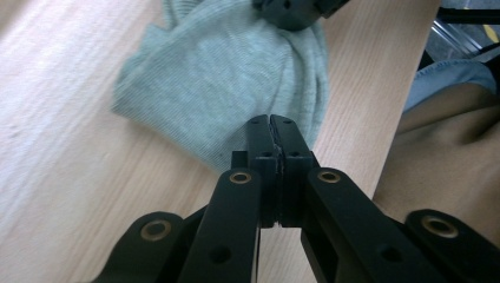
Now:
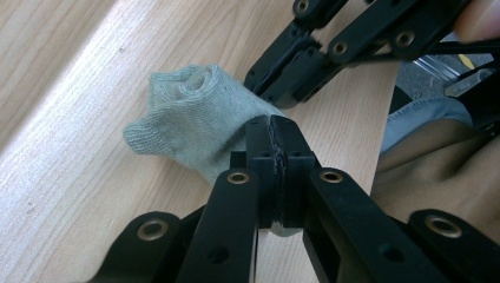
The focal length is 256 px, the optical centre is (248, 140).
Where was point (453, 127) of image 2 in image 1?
[479, 92]
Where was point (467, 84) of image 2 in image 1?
[488, 58]
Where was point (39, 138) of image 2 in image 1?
[20, 53]
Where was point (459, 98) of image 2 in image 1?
[486, 63]
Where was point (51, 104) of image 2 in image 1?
[33, 13]
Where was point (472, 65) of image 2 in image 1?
[496, 38]
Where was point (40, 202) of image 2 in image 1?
[25, 126]
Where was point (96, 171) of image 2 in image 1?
[88, 97]
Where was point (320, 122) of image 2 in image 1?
[343, 66]
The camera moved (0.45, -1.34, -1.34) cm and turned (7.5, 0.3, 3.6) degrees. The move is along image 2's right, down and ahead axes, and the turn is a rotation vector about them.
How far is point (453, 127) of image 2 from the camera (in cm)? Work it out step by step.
Same point in image 1: (479, 92)
Lens distortion: small
Without the rotation = (479, 92) rotated by (-7.5, -0.3, -3.6) degrees = (470, 112)
Parallax in x = 470 - 453 = 17 px
Pixels from centre = 470 - 248 = 222 px
Depth = (focal length * move right - pixels from centre * move ahead) / parallax = (256 * 0.45 - 222 * (-1.34)) / 17 = (115.2 - (-297.48)) / 17 = 412.68 / 17 = 24.3 cm
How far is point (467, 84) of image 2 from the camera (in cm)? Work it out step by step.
Same point in image 1: (488, 58)
Lens distortion: small
Without the rotation = (488, 58) rotated by (-7.5, -0.3, -3.6) degrees = (473, 80)
Parallax in x = 473 - 467 = 6 px, too small to triangulate
Depth by eye ~ 111.7 cm
